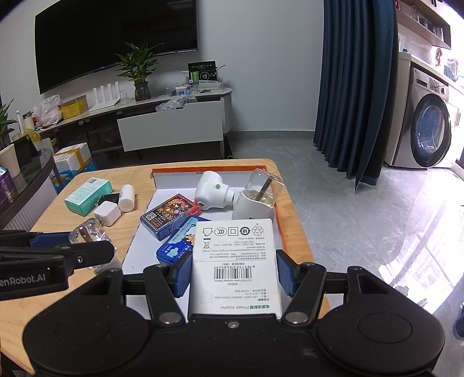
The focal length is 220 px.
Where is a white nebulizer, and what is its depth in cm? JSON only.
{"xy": [211, 194], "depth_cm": 34.9}
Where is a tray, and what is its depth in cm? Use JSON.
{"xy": [171, 181], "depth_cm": 42.3}
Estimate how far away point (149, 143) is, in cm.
115.5
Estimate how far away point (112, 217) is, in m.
0.349
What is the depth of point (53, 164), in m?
0.568
